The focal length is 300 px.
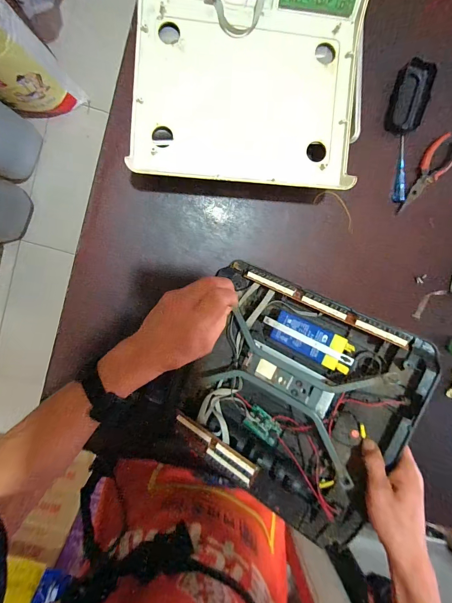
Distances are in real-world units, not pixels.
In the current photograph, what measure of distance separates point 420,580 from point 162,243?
21.01 inches

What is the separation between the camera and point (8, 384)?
1277mm

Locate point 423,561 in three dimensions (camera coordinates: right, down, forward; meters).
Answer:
(0.212, 0.277, 0.374)

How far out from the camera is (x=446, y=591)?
52.58 inches

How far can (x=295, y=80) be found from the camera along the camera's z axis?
1.452 ft

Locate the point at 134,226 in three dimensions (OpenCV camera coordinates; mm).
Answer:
(-164, -137, 508)

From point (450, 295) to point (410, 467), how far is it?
1.132ft

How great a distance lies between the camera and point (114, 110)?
451 millimetres

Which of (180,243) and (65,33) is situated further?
(65,33)

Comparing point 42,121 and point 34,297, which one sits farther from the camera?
point 34,297

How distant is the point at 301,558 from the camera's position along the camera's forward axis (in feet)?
3.92

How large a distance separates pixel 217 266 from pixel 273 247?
0.11 m

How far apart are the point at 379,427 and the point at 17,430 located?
1.464 feet

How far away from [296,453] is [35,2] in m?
1.65

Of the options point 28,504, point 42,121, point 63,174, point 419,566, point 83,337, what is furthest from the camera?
point 63,174

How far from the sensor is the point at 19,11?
32.01 inches

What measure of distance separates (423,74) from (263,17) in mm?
288

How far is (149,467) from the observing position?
554 mm

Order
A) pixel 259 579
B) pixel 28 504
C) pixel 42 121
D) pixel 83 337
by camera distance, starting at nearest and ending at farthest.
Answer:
pixel 28 504 → pixel 259 579 → pixel 83 337 → pixel 42 121

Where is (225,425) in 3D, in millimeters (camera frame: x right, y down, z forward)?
(-4, 186, 487)

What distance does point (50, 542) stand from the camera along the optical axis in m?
1.08

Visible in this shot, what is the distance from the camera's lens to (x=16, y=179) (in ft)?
3.32
